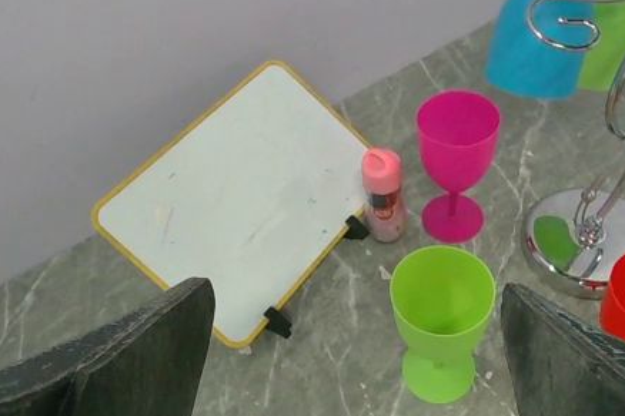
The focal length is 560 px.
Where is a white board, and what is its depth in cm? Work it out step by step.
Position in the image: (243, 203)
Endpoints: (179, 136), (316, 265)
Apparent size = sqrt((316 - 179)^2 + (265 - 136)^2) = 188 px
Real size: about 20.9 cm
Distance from the camera = focal length * real size / apparent size = 560 * 20.9 / 188 = 62.3 cm
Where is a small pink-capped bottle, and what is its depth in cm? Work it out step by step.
Position in the image: (385, 212)
Endpoints: (367, 196), (401, 193)
Apparent size = sqrt((401 - 367)^2 + (196 - 193)^2) = 34 px
Real size: about 3.7 cm
Distance from the camera = focal length * real size / apparent size = 560 * 3.7 / 34 = 60.9 cm
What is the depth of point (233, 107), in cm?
64.9
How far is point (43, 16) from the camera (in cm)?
53.5
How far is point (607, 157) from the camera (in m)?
0.723
